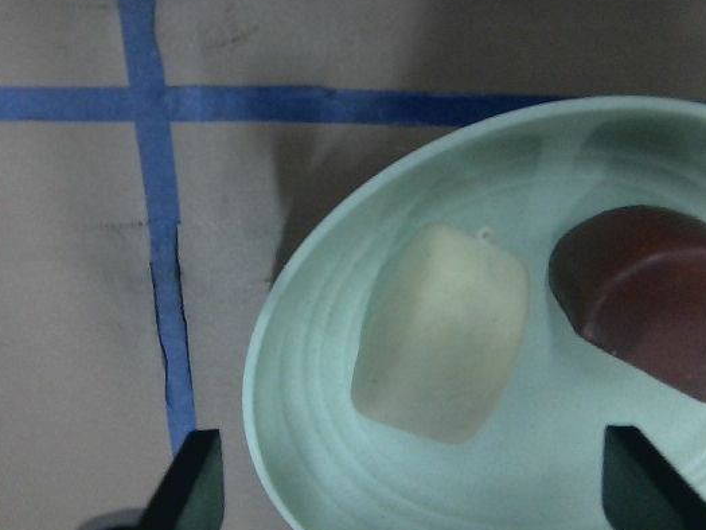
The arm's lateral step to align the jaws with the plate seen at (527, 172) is 3.6 centimetres right.
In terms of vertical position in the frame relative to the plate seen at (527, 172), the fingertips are further down.
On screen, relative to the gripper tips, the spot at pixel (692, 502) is lower.
